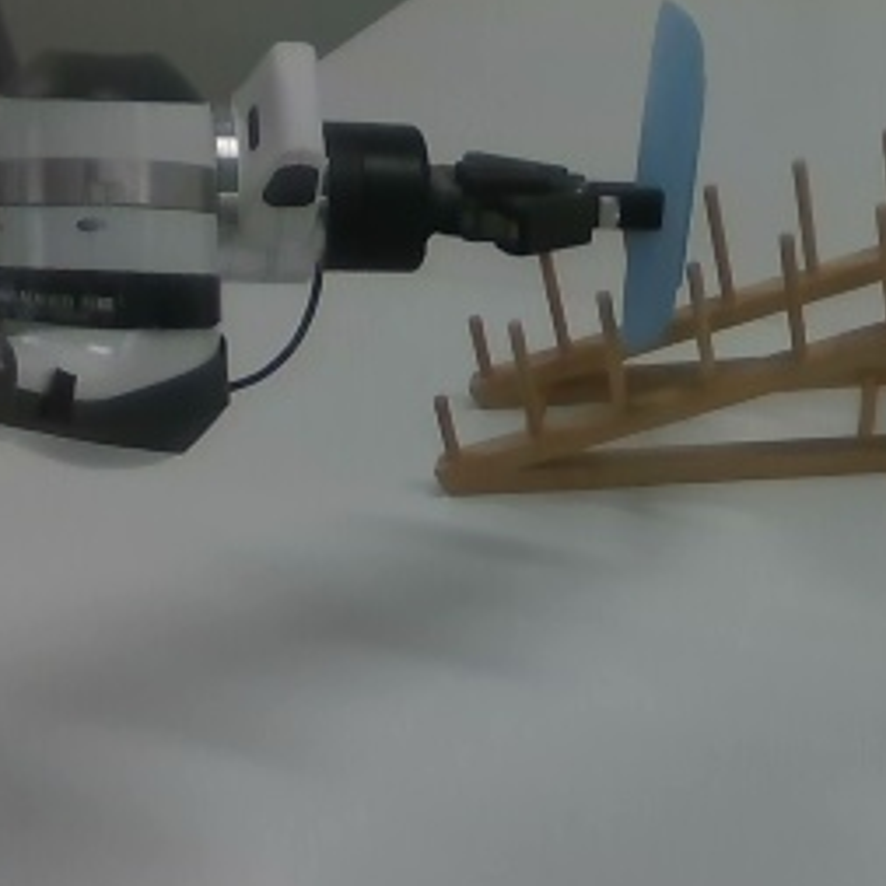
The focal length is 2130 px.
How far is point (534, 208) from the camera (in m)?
1.040
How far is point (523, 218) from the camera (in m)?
1.036
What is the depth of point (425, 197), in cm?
104.4
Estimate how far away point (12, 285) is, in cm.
90.8
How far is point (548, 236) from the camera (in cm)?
105.4
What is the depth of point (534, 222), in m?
1.043
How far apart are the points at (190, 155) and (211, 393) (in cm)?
10.5
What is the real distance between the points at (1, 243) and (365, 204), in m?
0.185
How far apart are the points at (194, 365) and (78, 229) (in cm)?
7.7
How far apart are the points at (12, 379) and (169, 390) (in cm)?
8.6
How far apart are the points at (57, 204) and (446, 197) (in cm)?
20.8
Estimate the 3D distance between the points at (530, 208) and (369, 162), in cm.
8.2
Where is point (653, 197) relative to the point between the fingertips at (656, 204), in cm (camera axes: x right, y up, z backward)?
-0.1, 0.2, 1.5
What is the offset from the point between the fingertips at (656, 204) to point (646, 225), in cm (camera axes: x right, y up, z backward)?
-0.5, -1.2, 0.8
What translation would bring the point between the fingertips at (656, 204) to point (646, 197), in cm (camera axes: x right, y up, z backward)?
-0.5, 0.2, 1.6
